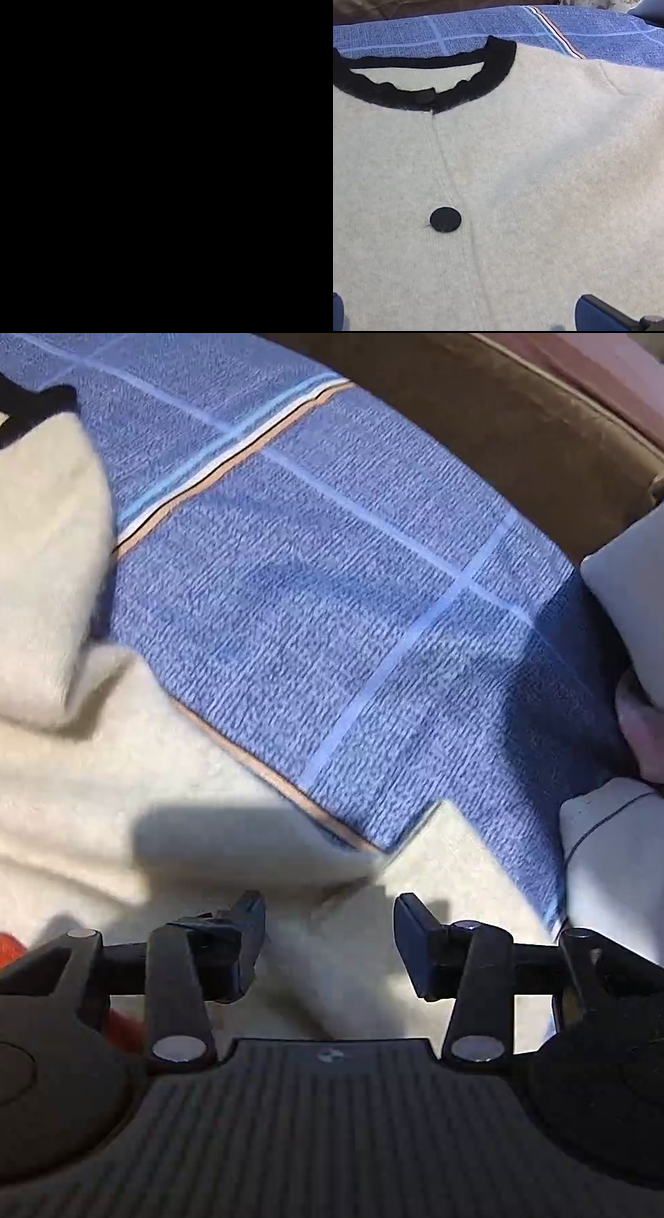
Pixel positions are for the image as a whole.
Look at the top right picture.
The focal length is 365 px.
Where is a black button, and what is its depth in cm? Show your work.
Pixel: (446, 219)
Edge pixels: (428, 219), (462, 219)
Apparent span = 462 - 428 = 34 px
True span: about 1.9 cm
Depth = focal length * true span / apparent span = 365 * 1.9 / 34 = 20.4 cm
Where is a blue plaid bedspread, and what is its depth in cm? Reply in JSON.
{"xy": [406, 29], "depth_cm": 42.5}
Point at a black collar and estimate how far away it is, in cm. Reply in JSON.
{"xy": [416, 87], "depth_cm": 31.9}
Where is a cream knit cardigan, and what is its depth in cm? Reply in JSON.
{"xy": [367, 168], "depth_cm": 24.3}
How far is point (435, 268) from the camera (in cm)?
19.2
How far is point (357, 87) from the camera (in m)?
0.309
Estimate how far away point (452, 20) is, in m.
0.441
